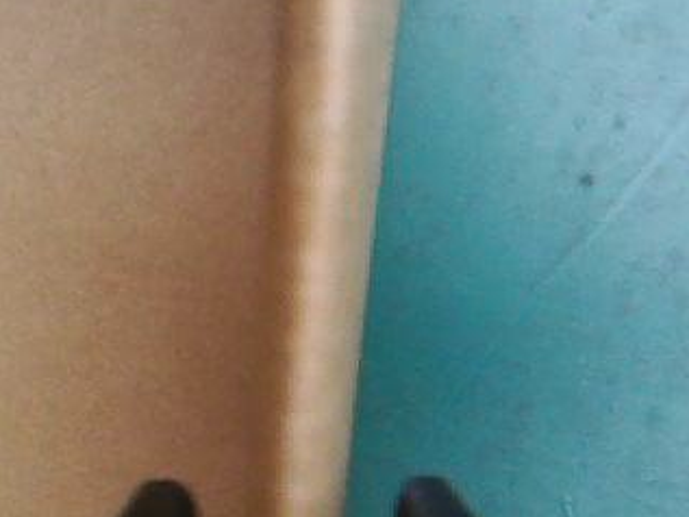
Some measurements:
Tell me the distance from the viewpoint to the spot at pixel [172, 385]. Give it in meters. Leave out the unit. 0.171
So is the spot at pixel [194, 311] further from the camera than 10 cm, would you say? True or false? True.
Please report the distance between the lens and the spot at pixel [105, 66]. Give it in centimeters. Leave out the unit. 16.3
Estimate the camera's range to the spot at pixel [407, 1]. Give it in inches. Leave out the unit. 6.3
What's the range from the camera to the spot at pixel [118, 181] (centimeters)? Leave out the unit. 16.6
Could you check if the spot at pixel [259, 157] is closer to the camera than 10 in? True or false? True.
